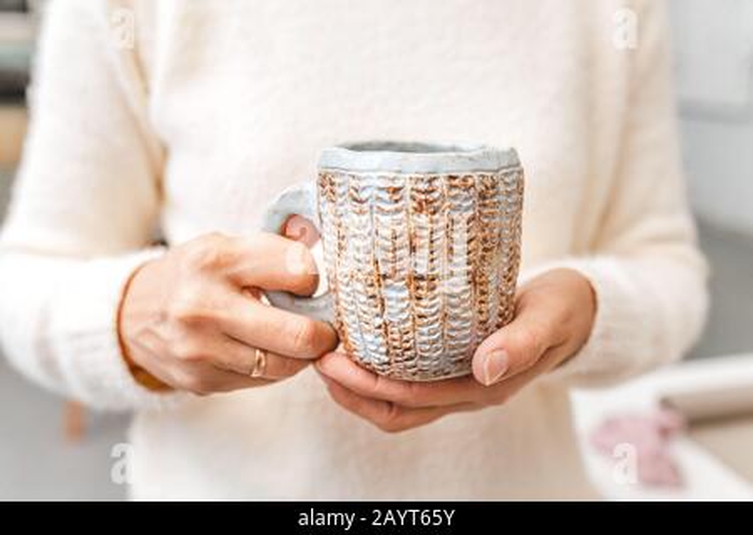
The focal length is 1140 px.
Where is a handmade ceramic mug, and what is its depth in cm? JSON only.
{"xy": [410, 249], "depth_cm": 46.3}
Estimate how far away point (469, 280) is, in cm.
47.1
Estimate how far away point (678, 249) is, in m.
0.688
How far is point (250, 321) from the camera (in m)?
0.504
